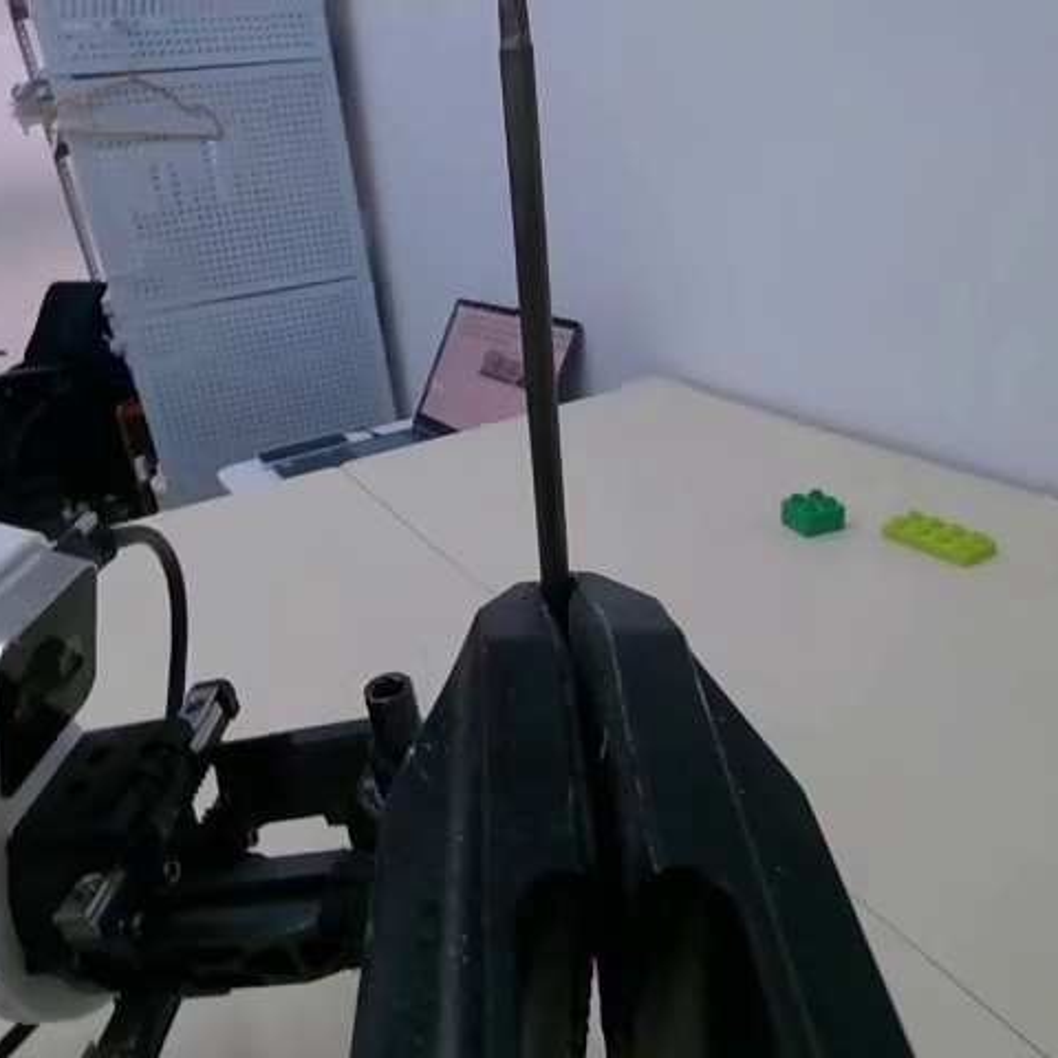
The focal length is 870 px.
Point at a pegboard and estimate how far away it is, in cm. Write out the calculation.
Pixel: (87, 38)
Endpoints: (38, 38), (327, 38)
Size in pixels = 327 - 38 = 289 px
Actual size: about 44.2 cm
Depth = focal length * actual size / size in pixels = 870 * 44.2 / 289 = 133.1 cm
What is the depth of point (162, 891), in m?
0.191
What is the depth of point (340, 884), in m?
0.175
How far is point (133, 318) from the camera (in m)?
1.465
